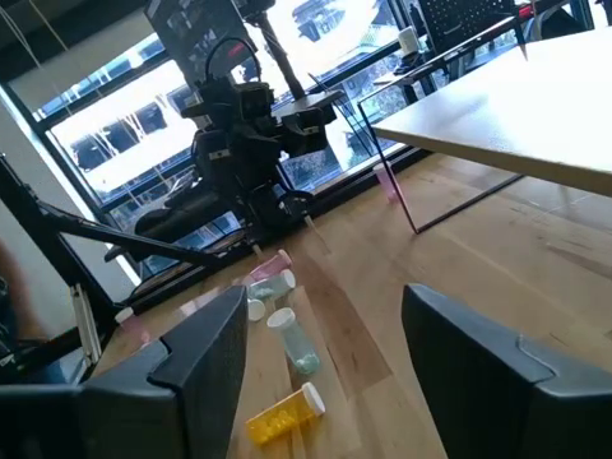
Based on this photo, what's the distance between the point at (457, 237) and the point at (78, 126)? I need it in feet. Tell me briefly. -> The point at (457, 237) and the point at (78, 126) are 11.7 feet apart.
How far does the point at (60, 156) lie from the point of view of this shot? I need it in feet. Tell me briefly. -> The distance between the lens and the point at (60, 156) is 10.9 feet.
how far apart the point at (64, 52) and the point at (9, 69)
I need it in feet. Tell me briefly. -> The distance of the point at (64, 52) from the point at (9, 69) is about 1.4 feet.
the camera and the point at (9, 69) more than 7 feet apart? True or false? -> true
